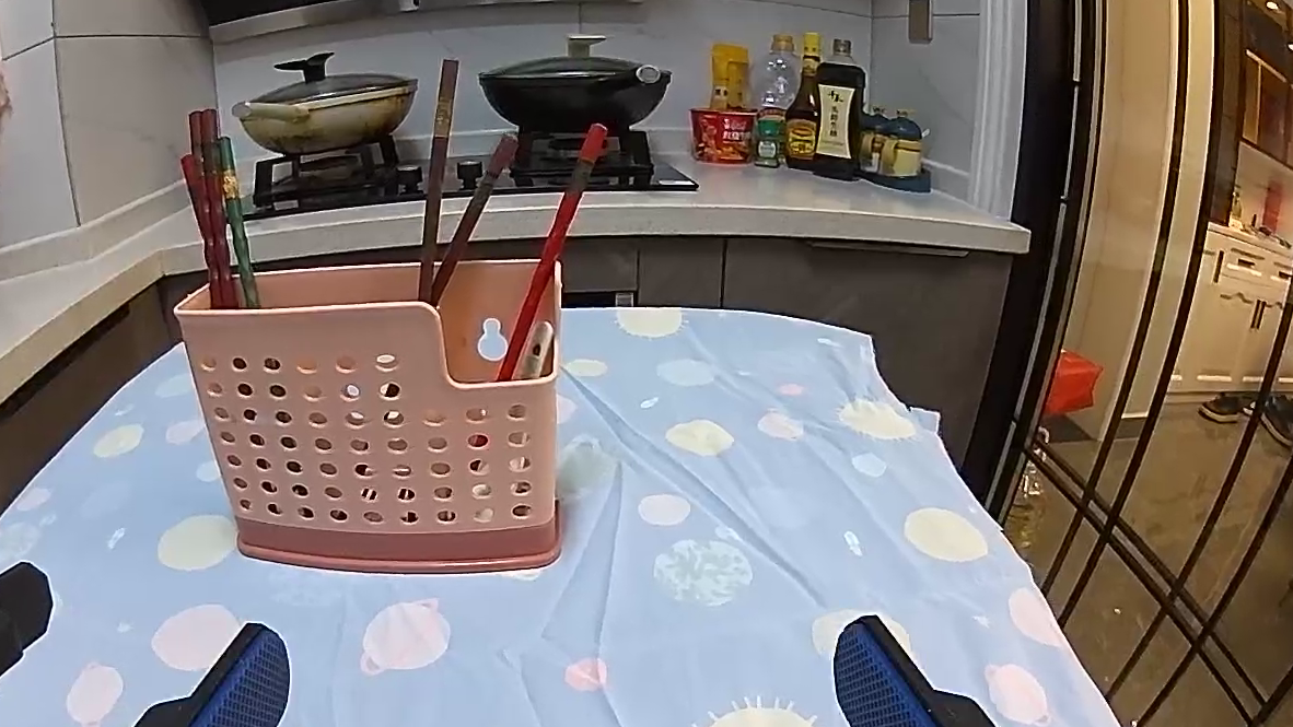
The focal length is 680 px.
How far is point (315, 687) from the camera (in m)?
0.276
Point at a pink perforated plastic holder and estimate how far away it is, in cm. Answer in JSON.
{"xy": [368, 440], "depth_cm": 30.9}
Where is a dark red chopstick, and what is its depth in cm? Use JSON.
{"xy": [598, 133], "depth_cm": 30.9}
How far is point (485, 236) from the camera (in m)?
0.842
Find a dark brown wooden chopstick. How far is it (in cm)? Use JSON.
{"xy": [507, 143], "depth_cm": 30.4}
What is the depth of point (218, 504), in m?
0.392
